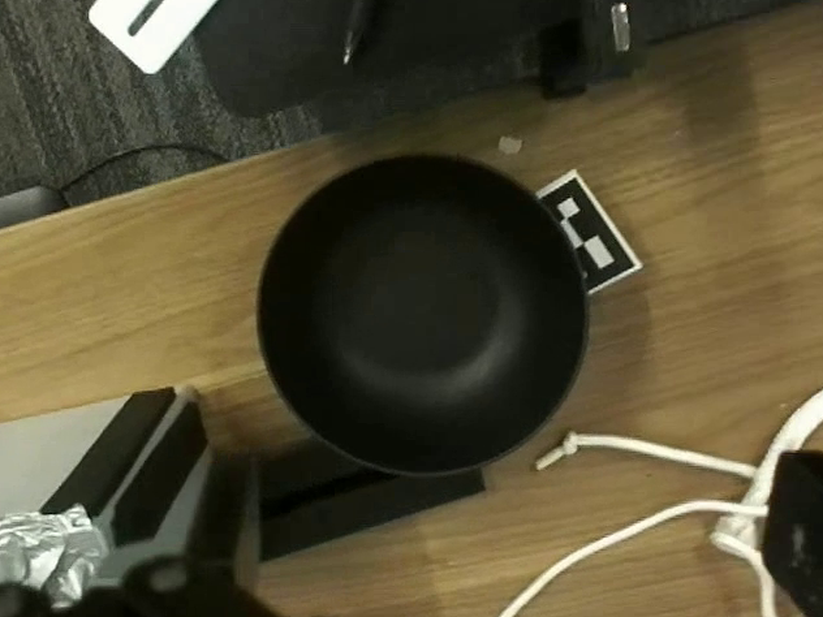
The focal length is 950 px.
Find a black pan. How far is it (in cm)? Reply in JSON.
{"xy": [421, 298], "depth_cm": 55.9}
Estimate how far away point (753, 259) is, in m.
0.551
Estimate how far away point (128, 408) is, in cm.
53.9
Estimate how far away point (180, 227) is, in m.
0.571
